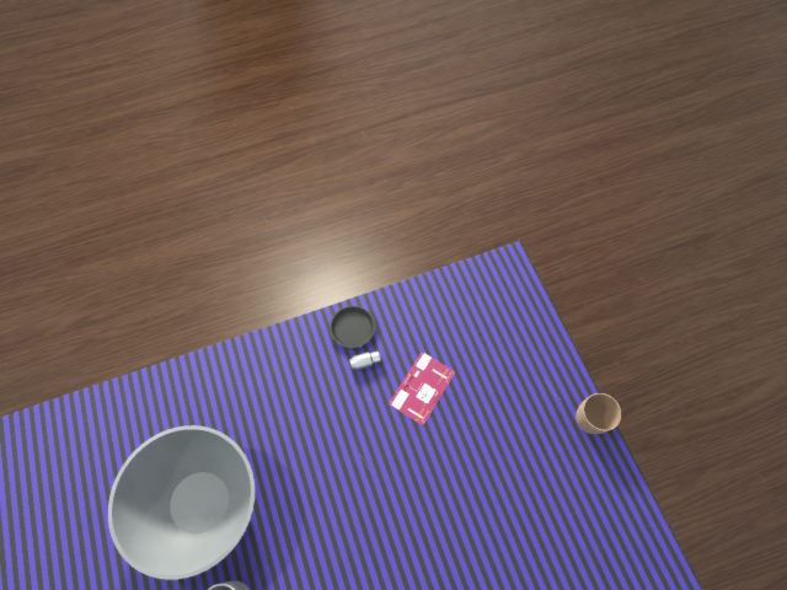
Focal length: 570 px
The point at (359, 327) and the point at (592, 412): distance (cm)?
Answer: 33.2 cm
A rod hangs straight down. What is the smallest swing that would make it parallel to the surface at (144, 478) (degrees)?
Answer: 34°
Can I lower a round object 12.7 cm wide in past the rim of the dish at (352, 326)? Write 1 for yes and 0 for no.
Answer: 0
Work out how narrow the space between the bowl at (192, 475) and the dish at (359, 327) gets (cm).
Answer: 18.9 cm
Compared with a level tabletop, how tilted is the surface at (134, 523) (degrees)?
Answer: 57°
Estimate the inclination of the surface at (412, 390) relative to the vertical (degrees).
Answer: 90°
